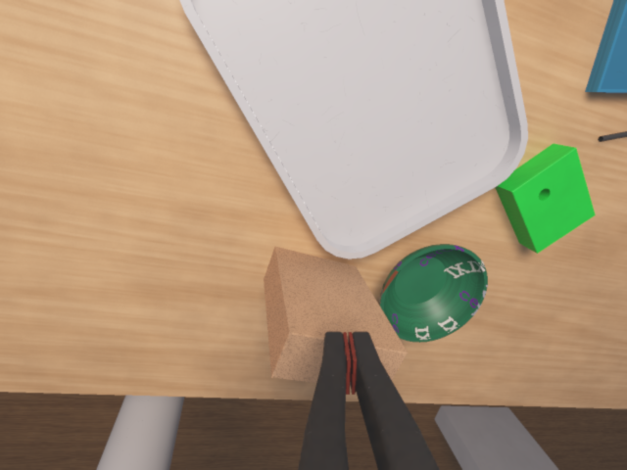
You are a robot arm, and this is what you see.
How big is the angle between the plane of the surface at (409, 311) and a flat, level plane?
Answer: 41 degrees
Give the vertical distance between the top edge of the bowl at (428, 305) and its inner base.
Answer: 3 cm
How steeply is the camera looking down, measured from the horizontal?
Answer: 64 degrees
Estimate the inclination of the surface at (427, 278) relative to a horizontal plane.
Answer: 0 degrees
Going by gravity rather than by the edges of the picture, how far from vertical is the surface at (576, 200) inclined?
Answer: 90 degrees
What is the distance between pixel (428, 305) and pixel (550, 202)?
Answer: 15 cm
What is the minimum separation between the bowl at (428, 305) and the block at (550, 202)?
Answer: 5 cm
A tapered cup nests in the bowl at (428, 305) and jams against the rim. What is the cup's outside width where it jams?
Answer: 10 cm
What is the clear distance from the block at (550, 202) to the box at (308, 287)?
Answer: 16 cm
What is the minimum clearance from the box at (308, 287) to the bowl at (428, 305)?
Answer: 2 cm
